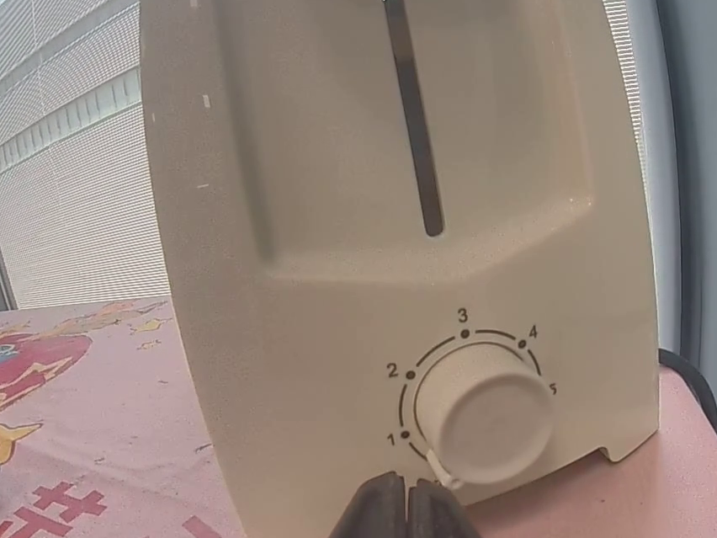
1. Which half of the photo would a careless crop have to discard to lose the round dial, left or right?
right
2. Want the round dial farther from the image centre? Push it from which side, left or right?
left
